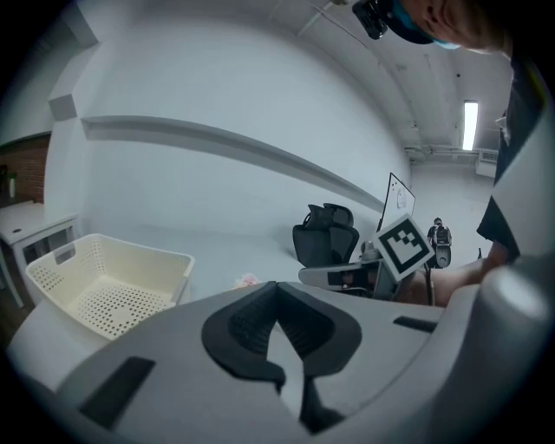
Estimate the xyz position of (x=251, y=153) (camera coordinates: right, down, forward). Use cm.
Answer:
(-22.8, -57.2, 102.3)

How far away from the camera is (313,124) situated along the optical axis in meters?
1.064

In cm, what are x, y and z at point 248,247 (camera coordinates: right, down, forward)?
(-18.9, 17.3, 81.5)

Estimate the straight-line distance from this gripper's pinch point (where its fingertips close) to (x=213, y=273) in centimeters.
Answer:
46.6

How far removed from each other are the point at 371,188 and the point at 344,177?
28.04 inches

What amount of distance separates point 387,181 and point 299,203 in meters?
1.944

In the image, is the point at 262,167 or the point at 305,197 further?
the point at 305,197

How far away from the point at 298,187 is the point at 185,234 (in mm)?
1078

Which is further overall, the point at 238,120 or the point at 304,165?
the point at 304,165

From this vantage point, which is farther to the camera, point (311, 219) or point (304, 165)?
point (304, 165)

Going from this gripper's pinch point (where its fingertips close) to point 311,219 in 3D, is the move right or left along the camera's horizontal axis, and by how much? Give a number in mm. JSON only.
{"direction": "right", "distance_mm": 208}

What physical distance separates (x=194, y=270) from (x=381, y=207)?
3.042 m

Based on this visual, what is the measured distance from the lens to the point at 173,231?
752mm

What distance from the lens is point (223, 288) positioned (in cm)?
40.1

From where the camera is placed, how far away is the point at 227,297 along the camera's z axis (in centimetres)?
7.7

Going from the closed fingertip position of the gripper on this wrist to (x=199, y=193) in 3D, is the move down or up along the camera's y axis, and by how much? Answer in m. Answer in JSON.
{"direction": "up", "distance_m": 0.262}

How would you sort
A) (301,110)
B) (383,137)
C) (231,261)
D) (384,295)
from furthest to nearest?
(383,137) > (301,110) > (231,261) > (384,295)

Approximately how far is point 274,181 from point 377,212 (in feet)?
7.375

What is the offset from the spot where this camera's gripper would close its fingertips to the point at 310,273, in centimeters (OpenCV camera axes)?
(4.3, 3.1, 8.6)

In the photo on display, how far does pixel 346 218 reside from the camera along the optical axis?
1015mm

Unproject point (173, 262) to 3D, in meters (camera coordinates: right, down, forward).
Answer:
(-0.280, 0.112, 0.285)

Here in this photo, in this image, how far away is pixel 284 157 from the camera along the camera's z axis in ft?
3.801

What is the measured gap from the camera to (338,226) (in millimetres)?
1039

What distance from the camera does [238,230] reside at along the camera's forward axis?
1.128 metres

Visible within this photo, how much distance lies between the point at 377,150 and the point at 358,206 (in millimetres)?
980

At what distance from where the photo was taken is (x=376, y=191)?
5.893ft

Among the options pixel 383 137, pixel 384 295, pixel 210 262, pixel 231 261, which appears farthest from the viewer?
pixel 383 137
